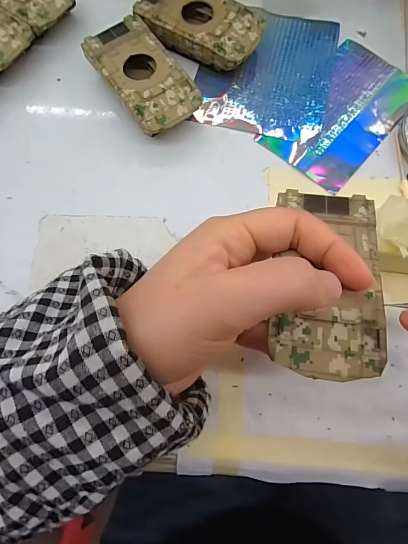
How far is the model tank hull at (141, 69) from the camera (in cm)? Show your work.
Edges: (107, 28), (180, 122)
Real size: about 9.1 cm
Size in pixels = sqrt((180 - 107)^2 + (122 - 28)^2) = 119 px
Focal length: about 340 px
Distance = focal length * real size / size in pixels = 340 * 9.1 / 119 = 26.0 cm
